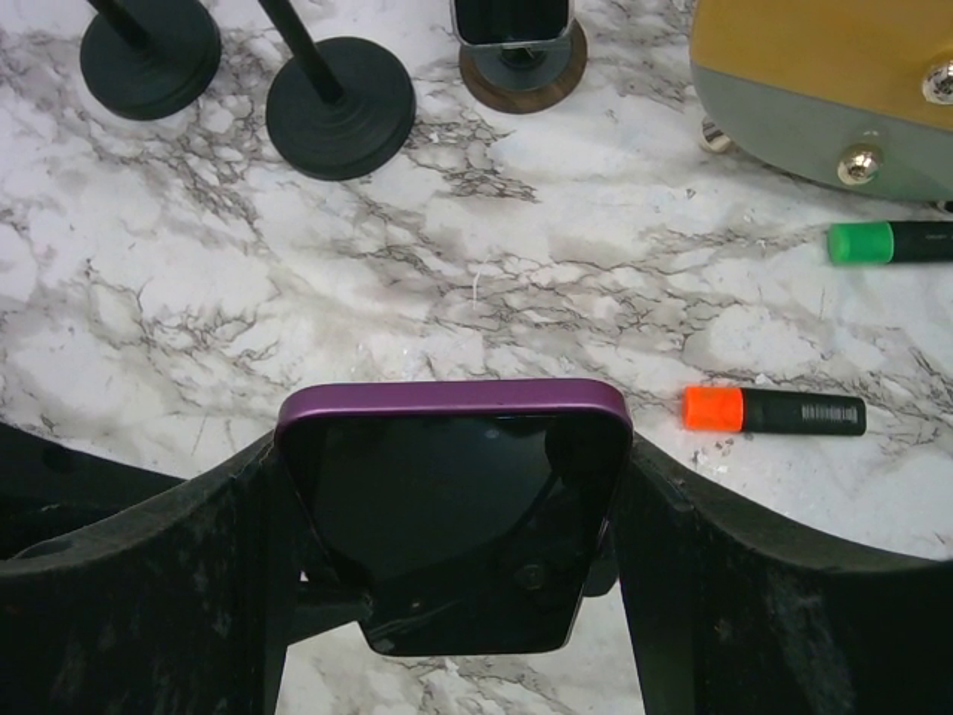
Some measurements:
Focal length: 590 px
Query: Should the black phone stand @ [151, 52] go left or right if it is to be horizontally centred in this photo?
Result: right
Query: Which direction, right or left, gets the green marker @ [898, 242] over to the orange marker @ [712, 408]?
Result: left
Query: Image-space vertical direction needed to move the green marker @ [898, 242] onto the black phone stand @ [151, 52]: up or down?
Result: up
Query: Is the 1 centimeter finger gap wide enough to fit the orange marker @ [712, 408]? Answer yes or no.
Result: No
